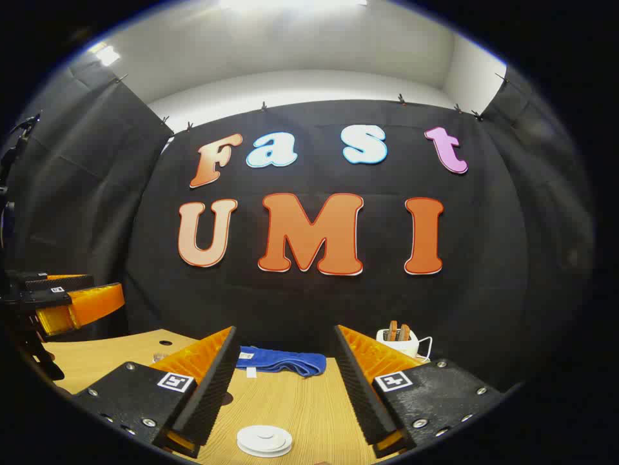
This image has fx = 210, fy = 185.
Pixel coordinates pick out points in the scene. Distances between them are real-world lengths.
> Compute the norm of the vector from pixel 125,276 to pixel 313,157. A rough figure will do. Say it as you would aloud.
Forty-seven inches.
> Estimate the distance between the camera and pixel 313,157. A rough figure will do. Say it as you would aloud.
Thirty-one inches.
> 55 inches — is pixel 426,301 closer than that to the camera?
Yes.
> Does pixel 125,276 fall at a range of less than 70 inches from the camera?
Yes.
> What's the camera depth reading for pixel 219,297? A rough figure will do. Say it as you would aloud.
Twenty-seven inches.
> What's the range from the camera to pixel 146,320? A rough figure will do. Say it as you would aloud.
Twenty-seven inches.
> Estimate how far pixel 426,301 lies from pixel 137,312 in the physical scene. A rough figure will do. Say it as you would aloud.
Fifty-one inches.
